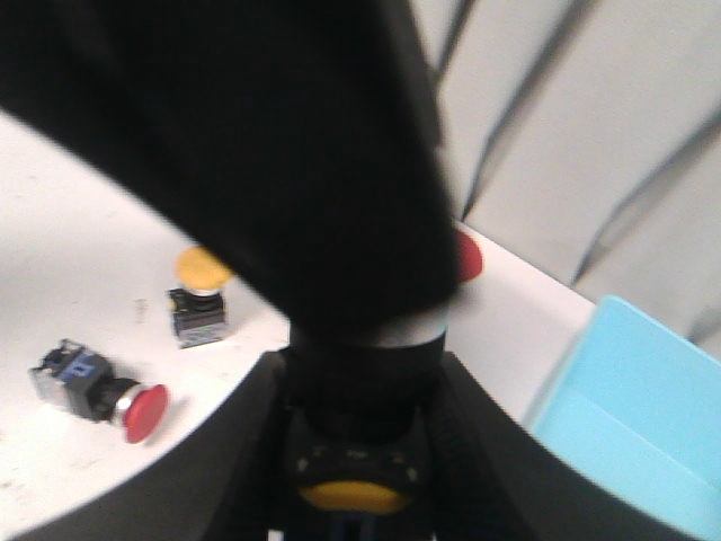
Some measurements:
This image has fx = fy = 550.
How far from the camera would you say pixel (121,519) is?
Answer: 2.4 inches
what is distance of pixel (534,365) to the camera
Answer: 19.4 inches
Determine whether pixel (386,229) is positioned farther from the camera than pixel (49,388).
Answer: No
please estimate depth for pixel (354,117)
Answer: 2.4 inches
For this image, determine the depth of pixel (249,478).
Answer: 2.8 inches
